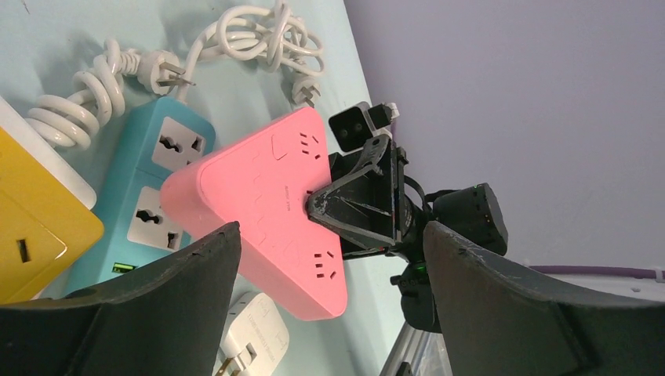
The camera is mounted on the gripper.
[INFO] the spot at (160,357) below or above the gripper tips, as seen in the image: below
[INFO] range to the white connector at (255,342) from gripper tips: 7.0 in
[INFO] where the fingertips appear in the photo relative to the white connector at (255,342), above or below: above
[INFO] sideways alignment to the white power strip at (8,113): 5.9 in to the left
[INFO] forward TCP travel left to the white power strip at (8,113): 1.8 in
